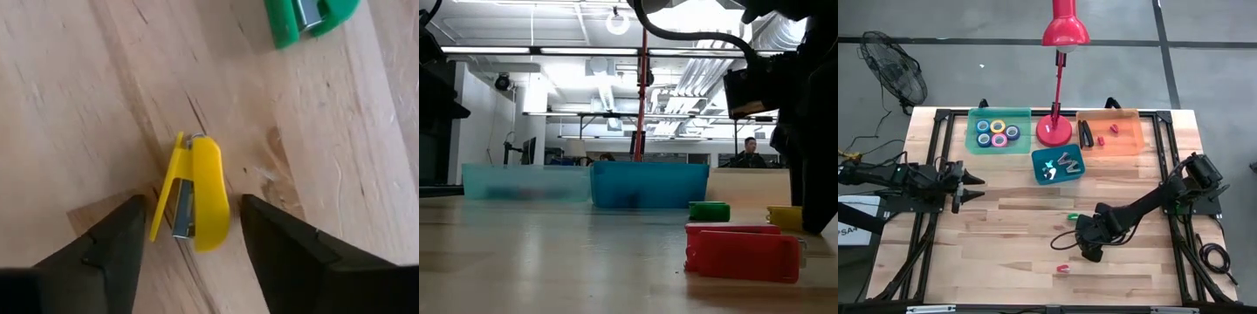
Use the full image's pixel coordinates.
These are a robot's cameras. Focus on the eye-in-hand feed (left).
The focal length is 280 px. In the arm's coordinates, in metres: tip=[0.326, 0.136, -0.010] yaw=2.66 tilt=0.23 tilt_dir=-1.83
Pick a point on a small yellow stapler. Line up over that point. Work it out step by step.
Small yellow stapler: at (197, 191)
Spot straight below the gripper: (197, 205)
Gap right in the image ≈ -0.001 m
Gap up in the image ≈ 0.008 m
Image right, in the arm's axes = (cos(yaw), sin(yaw)) = (cos(2.66), sin(2.66)) = (-0.886, 0.463)
Image up, in the arm's axes = (-sin(yaw), cos(yaw)) = (-0.463, -0.886)
Move = gap right × image right + gap up × image up = -0.001 × (-0.886, 0.463) + 0.008 × (-0.463, -0.886) = (-0.003, -0.008) m
Goal = tip + move = (0.326, 0.136) + (-0.003, -0.008) = (0.323, 0.128) m
Length of the move = √((-0.003)² + (-0.008)²) = 0.009 m
Lined up to begin with (within 0.02 m)? 0.009 < 0.02, so yes
